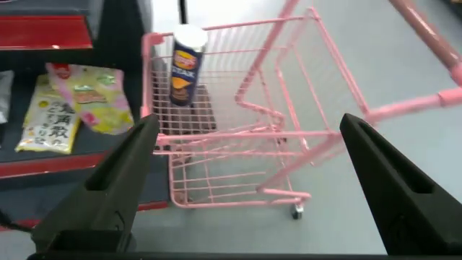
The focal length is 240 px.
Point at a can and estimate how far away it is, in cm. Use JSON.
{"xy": [190, 35], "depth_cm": 47.5}
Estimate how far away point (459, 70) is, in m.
0.410
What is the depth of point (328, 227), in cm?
111.4
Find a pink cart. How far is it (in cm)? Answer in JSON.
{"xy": [236, 126], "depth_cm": 136.3}
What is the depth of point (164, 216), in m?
1.066
